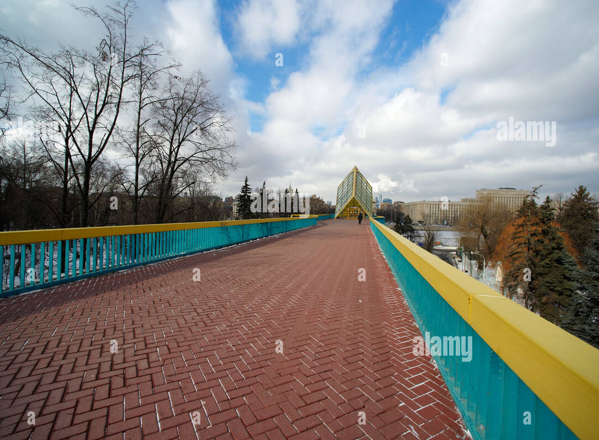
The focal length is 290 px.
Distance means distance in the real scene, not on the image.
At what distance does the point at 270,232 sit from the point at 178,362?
15.1 metres

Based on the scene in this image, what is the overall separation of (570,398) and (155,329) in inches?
151

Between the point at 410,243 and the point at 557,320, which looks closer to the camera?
the point at 410,243

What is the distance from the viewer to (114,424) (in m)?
1.94

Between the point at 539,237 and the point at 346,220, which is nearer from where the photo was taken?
the point at 539,237

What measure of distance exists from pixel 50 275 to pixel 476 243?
189 ft

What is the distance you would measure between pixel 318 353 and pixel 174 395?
1522 millimetres

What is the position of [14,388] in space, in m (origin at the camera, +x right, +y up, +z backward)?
(-2.41, -1.42, -2.22)

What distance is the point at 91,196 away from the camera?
717 inches

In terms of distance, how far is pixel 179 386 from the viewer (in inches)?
94.8

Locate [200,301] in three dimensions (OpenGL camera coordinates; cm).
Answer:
(-171, -140, -477)

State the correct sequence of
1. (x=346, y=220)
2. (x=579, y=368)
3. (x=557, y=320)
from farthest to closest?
(x=346, y=220), (x=557, y=320), (x=579, y=368)

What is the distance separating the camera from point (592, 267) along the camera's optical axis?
69.5 ft

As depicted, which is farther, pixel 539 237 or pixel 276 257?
pixel 539 237

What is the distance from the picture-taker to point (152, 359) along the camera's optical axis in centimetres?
282

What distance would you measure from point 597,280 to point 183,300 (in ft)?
88.2

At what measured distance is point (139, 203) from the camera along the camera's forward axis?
51.0ft

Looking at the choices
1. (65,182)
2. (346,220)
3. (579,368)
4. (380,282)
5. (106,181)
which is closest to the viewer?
(579,368)

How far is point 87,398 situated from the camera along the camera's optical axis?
2172mm

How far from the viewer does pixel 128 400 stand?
2.19m

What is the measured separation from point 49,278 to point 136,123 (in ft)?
37.3

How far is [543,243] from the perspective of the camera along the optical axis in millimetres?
28659

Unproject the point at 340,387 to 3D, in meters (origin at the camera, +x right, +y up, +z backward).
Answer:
(0.35, -1.49, -2.55)
